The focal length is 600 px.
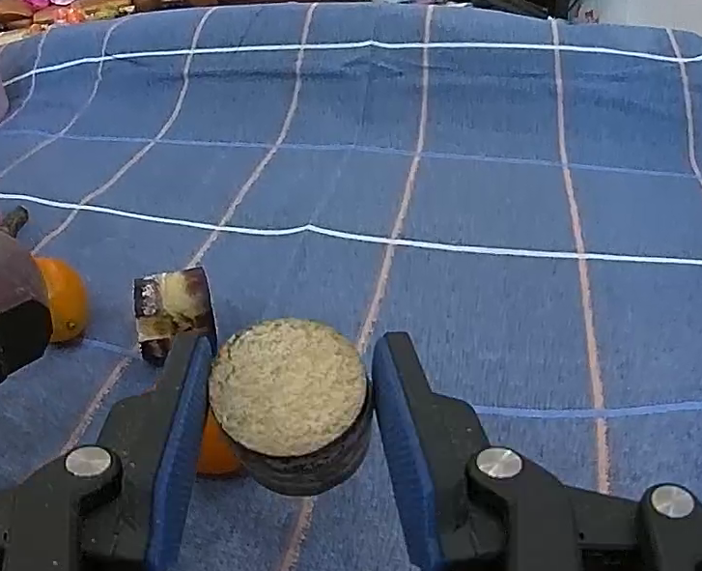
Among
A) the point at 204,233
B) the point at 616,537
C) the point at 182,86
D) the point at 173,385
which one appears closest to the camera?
the point at 616,537

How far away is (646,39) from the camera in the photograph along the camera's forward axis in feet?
1.13

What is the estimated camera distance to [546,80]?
13.87 inches

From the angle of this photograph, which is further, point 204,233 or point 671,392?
point 204,233

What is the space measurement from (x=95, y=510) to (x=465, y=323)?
0.18 meters

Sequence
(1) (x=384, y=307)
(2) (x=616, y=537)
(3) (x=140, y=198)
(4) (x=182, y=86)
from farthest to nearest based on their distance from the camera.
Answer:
(4) (x=182, y=86), (3) (x=140, y=198), (1) (x=384, y=307), (2) (x=616, y=537)

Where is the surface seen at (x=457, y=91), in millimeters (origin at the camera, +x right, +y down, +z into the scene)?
(71, -123, 366)

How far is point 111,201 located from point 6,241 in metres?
0.18

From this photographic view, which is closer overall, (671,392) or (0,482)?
(0,482)

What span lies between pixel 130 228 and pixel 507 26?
0.904ft

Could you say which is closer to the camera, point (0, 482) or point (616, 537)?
point (616, 537)

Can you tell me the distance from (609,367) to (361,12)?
308 millimetres

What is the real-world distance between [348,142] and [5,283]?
25.2 cm

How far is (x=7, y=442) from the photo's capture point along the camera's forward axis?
7.38 inches

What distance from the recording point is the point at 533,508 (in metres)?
0.07

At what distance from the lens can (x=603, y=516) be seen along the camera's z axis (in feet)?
0.25

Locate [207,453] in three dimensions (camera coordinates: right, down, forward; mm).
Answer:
(-42, 52, 171)

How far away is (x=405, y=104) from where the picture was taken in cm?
37.2

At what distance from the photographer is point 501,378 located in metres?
0.21

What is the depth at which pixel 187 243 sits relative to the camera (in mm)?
285

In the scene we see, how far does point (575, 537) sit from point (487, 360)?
6.08 inches

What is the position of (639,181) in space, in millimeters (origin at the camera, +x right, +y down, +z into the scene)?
(168, -54, 311)

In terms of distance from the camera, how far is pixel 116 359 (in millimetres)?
223
